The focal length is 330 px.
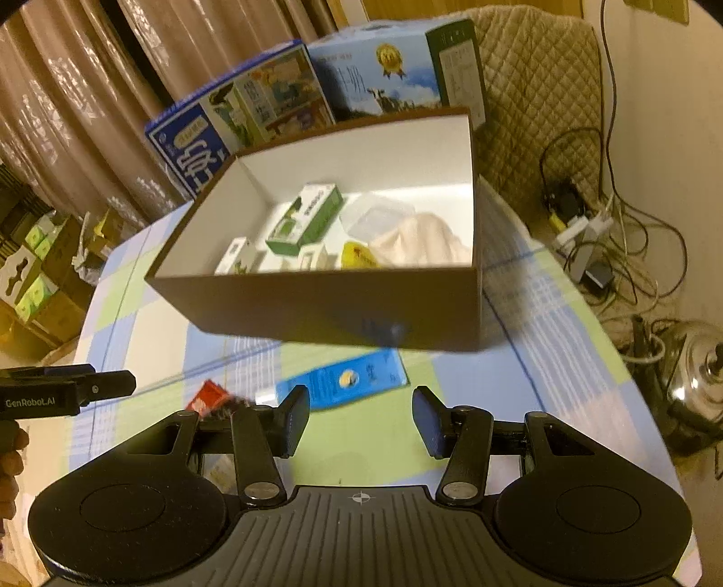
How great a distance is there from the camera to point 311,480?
0.27 meters

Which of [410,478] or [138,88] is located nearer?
[410,478]

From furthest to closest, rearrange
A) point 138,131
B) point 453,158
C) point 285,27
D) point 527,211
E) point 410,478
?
point 138,131
point 285,27
point 527,211
point 453,158
point 410,478

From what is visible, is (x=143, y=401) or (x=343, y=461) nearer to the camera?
(x=343, y=461)

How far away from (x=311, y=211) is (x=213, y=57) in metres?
1.24

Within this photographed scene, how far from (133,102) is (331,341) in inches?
60.71

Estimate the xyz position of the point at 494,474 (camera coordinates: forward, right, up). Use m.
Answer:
(0.218, 0.099, -0.121)

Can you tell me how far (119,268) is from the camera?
0.62 metres

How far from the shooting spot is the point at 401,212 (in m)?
0.42

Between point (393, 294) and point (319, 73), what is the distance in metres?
0.48

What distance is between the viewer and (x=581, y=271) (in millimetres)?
595

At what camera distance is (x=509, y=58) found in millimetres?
471

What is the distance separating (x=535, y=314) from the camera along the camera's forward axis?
0.29 m

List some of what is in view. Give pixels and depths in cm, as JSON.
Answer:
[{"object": "yellow wrapper", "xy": [356, 254], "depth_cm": 36.8}, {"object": "pale cloth", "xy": [422, 244], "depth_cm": 32.0}]

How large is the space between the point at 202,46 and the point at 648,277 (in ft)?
5.66

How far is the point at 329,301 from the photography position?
0.27 metres

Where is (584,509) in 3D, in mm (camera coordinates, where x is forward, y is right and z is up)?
(45, 41, -37)

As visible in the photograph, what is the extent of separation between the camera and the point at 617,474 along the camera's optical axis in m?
0.05
